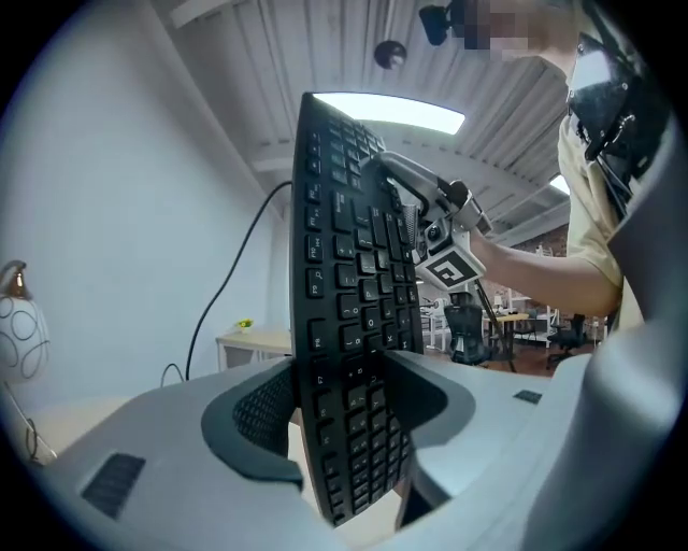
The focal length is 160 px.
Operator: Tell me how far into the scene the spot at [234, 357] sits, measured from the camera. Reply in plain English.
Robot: Around 1.55 meters.
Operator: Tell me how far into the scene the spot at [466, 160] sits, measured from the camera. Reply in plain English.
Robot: Around 1.70 meters.
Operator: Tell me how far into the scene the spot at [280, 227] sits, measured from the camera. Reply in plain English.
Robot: Around 2.89 meters.
